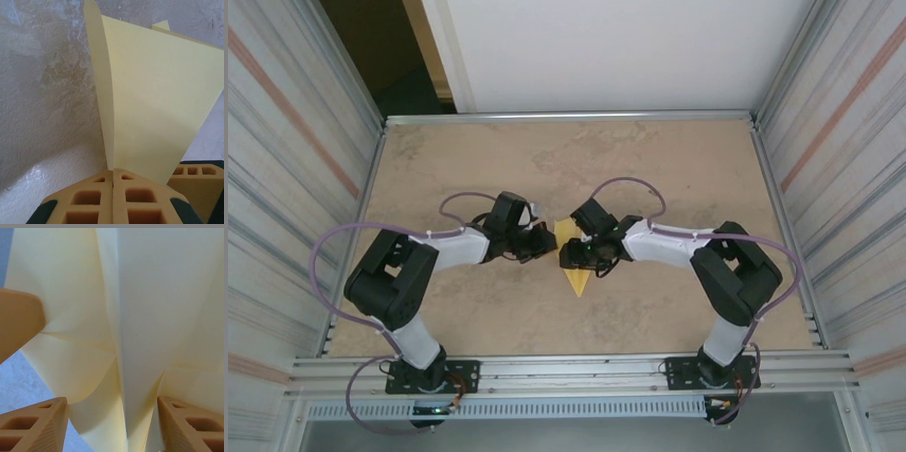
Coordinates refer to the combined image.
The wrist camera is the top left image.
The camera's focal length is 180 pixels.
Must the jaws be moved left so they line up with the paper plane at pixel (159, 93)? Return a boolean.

false

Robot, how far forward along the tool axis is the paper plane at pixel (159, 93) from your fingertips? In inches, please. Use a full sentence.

The forward offset of the paper plane at pixel (159, 93) from the gripper's fingertips along the tool axis is 2.0 in.

